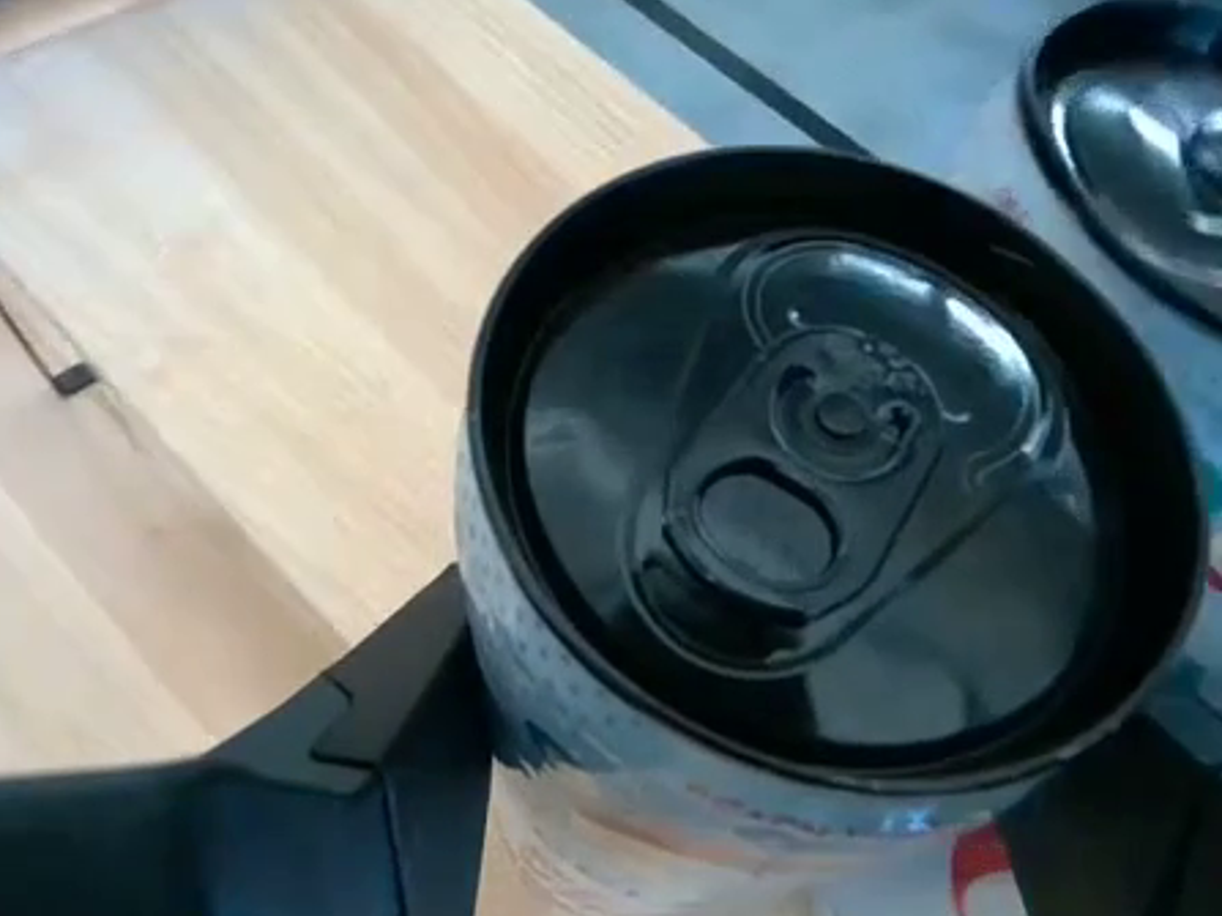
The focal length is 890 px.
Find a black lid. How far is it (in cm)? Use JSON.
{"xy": [813, 471], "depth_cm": 7.5}
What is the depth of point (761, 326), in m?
0.08
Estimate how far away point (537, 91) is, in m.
0.30
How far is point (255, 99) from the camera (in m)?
0.28
